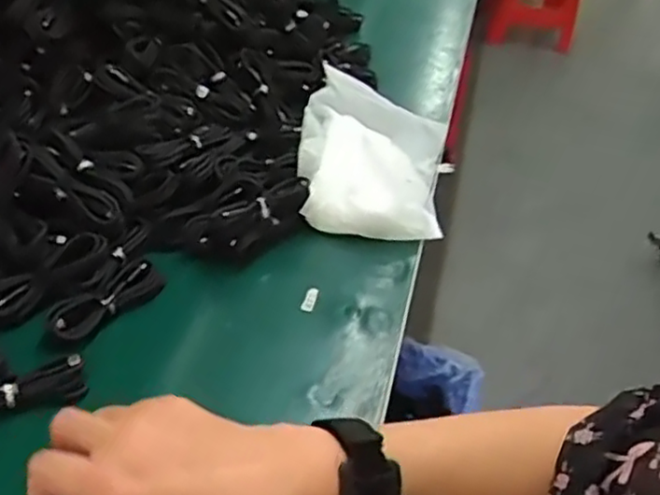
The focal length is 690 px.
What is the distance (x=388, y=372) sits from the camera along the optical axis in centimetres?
55.7

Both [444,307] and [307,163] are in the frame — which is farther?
[444,307]

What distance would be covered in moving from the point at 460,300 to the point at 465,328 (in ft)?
0.30

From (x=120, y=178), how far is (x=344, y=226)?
21.5 centimetres

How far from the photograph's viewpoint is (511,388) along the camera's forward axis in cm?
210.4

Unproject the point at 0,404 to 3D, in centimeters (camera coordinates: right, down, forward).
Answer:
(-23.3, 11.1, 48.7)

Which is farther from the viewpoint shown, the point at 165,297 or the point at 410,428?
the point at 165,297

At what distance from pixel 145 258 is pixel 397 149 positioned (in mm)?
326

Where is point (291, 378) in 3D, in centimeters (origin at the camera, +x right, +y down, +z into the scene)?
(-3.1, 10.6, 55.9)

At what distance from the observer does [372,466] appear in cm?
35.0

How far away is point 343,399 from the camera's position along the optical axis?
542 millimetres

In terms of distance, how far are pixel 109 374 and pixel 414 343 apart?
32.11 inches

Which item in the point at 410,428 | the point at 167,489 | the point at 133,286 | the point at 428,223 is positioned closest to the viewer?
the point at 167,489

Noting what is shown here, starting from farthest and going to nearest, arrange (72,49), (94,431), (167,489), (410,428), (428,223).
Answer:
(72,49)
(428,223)
(410,428)
(94,431)
(167,489)

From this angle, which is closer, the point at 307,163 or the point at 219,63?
the point at 307,163

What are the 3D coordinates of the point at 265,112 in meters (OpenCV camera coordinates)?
(-0.075, -0.156, 0.804)

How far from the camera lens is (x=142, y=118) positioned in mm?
673

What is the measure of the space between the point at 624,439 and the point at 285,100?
566 mm

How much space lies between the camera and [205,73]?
794 mm

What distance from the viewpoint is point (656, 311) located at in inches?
74.26

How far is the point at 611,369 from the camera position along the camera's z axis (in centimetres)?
205.1

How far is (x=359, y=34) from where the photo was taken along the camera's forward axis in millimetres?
1061

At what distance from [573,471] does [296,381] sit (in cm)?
24.7
